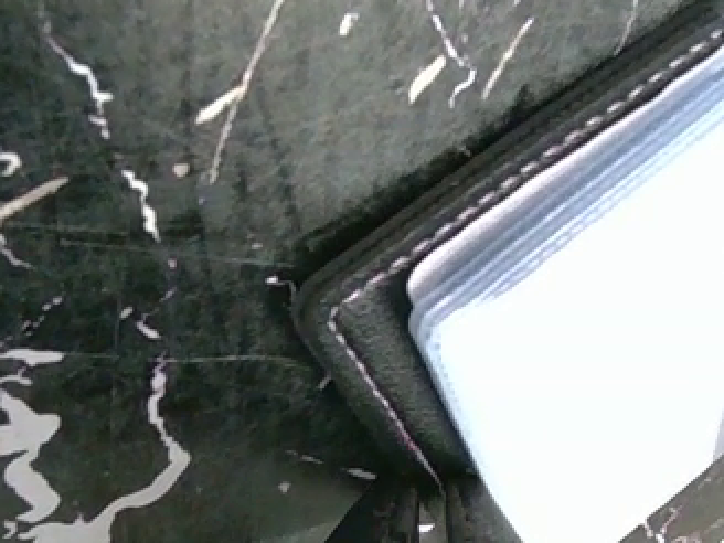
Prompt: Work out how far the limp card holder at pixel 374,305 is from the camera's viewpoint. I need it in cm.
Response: 10.8 cm

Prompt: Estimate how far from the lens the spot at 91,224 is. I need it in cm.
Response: 8.8 cm

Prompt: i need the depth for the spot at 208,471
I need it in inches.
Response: 4.7 in

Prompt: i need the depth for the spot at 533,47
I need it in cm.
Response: 9.9 cm

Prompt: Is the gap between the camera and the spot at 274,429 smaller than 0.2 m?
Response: yes

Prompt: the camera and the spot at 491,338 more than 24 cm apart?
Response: no

